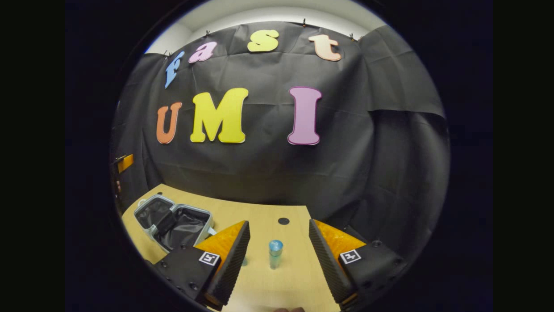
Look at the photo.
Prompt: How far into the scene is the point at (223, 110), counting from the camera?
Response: roughly 67.5 cm

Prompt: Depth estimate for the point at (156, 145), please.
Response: roughly 73.2 cm

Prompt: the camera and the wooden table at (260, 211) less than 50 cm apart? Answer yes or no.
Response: no

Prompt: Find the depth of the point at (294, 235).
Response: roughly 52.6 cm

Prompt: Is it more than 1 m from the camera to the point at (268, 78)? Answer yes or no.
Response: no

